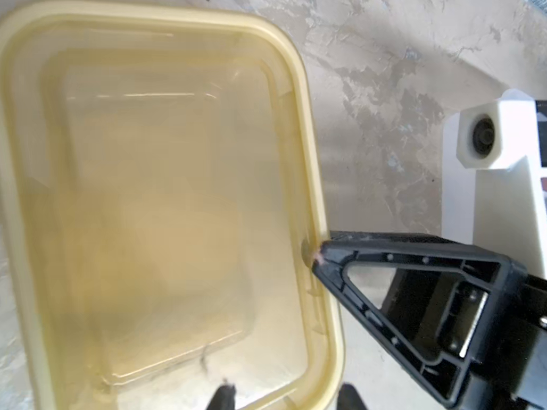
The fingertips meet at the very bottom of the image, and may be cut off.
How far in front of the tool tip does the lid seen at (150, 112) sit along the tool axis, ignoring sideways offset? (in centimeters) Just the number.
13.5
By how much, and which way, is the lid seen at (150, 112) off to the side of the gripper? (in centimeters) Just the number. Use signs: + is right.
-7.6
vertical distance from gripper axis to the lid seen at (150, 112) (end-effector frame)? (in centimeters) Just the number. Count down as positive.
-3.8
